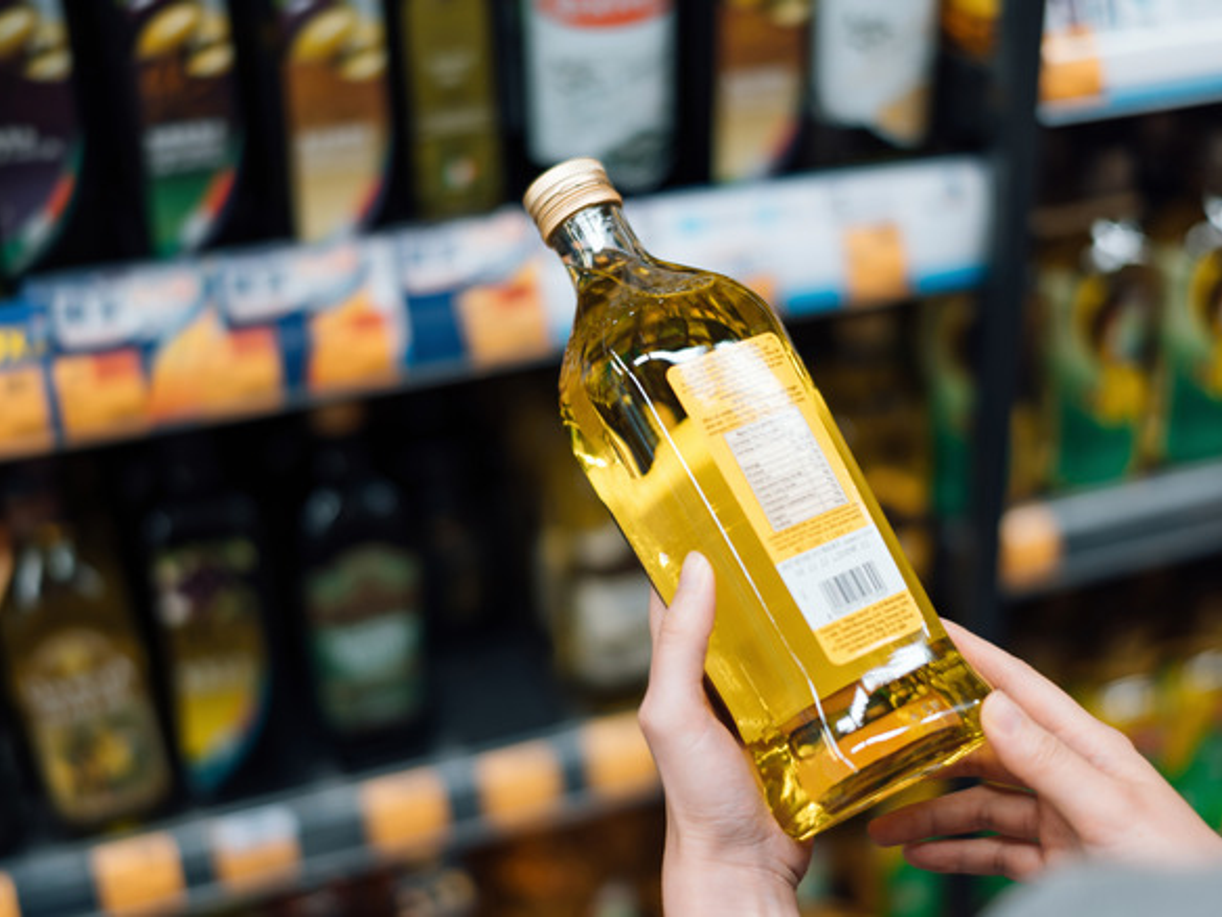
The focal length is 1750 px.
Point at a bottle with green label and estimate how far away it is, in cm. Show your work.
Pixel: (210, 616)
Endpoints: (193, 436), (222, 788)
Size in pixels = √((222 − 193)² + (788 − 436)²) = 353 px
Physical size ≈ 21.1 cm
Distance = focal length × physical size / size in pixels = 1750 × 21.1 / 353 = 104.6 cm
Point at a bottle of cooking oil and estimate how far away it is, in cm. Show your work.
Pixel: (752, 511)
Endpoints: (557, 172), (902, 781)
Size in pixels = √((902 − 557)² + (781 − 172)²) = 700 px
Physical size ≈ 31.0 cm
Distance = focal length × physical size / size in pixels = 1750 × 31.0 / 700 = 77.5 cm
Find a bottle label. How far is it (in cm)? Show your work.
Pixel: (798, 495)
Endpoints: (714, 348), (881, 645)
Size in pixels = √((881 − 714)² + (645 − 348)²) = 341 px
Physical size ≈ 14.8 cm
Distance = focal length × physical size / size in pixels = 1750 × 14.8 / 341 = 76.0 cm
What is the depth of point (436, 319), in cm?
96.1
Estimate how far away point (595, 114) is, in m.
1.017
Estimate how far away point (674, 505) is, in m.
0.774
